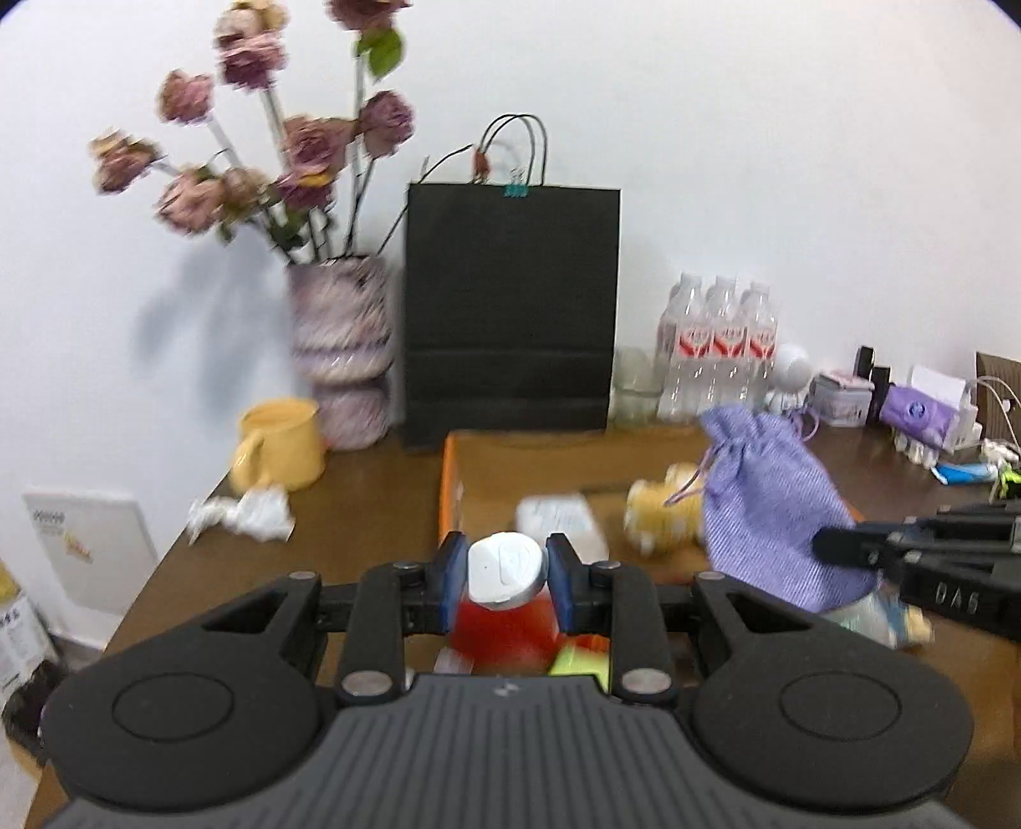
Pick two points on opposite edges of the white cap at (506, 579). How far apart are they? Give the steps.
Actual size ~ 2.4 cm
Opposite edges: (506, 532), (506, 609)
Size in pixels = 609 - 532 = 77 px
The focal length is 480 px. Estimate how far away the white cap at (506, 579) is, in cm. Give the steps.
Distance = focal length * actual size / size in pixels = 480 * 2.4 / 77 = 15.0 cm
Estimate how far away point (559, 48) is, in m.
0.514
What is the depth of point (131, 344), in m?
0.603
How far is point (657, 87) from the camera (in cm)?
54.5
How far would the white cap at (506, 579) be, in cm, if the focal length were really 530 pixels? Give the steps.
Distance = focal length * actual size / size in pixels = 530 * 2.4 / 77 = 16.5 cm
